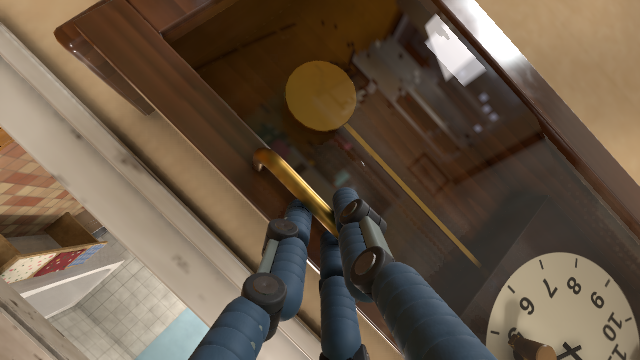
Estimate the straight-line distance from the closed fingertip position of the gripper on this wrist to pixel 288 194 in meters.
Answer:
0.039

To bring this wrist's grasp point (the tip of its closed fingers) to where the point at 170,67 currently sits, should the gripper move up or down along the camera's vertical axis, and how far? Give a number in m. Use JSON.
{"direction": "up", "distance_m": 0.100}

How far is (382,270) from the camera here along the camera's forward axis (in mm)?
85

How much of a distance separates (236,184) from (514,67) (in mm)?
273

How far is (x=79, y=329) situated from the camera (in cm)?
314.7

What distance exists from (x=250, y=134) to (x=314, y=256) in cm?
9.2

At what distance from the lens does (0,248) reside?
1.827 metres

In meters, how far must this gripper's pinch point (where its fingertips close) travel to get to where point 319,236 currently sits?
0.029

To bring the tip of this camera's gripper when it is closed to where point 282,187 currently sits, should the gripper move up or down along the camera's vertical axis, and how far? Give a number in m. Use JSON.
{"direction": "up", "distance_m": 0.021}

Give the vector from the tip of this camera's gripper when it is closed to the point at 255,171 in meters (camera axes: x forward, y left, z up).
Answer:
(0.023, 0.046, 0.032)

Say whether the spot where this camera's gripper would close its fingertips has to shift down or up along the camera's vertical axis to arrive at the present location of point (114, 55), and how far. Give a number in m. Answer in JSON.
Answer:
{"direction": "up", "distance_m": 0.105}

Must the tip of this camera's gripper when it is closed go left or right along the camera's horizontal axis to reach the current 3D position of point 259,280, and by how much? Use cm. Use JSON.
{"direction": "left", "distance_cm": 2.4}

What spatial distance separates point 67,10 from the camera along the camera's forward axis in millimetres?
325

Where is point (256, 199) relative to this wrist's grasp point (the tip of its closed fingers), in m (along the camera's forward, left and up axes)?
(0.020, 0.045, 0.014)

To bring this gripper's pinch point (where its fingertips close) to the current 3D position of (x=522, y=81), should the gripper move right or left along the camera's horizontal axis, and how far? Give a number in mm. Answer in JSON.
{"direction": "right", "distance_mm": 186}

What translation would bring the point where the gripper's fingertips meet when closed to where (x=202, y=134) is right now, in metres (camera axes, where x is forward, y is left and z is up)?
(0.019, 0.079, 0.056)

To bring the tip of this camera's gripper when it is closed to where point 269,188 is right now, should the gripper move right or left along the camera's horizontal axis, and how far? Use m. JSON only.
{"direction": "left", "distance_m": 0.037}

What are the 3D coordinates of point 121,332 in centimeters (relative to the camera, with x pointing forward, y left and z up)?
(343.6, 239.7, -184.1)

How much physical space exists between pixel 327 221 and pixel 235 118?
95 millimetres

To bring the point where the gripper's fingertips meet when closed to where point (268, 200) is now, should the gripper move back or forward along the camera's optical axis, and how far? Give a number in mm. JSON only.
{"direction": "forward", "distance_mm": 22}
